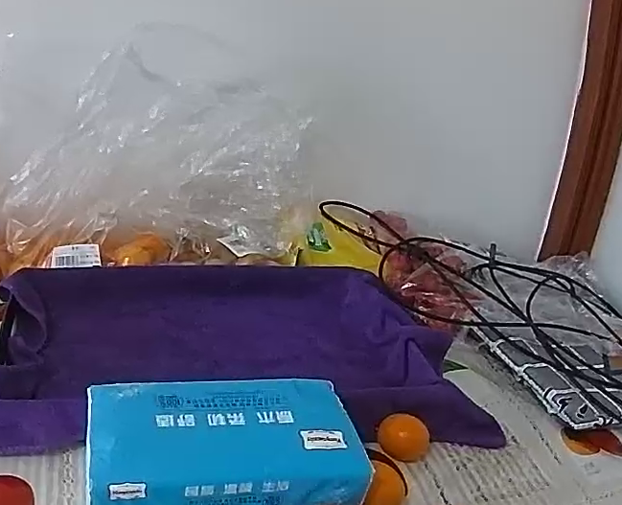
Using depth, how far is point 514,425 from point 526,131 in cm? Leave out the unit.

46.3

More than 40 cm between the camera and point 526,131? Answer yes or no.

Yes

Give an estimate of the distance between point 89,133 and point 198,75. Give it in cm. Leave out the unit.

12.6

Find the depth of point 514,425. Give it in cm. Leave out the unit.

45.9

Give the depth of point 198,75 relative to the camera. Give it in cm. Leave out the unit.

56.2

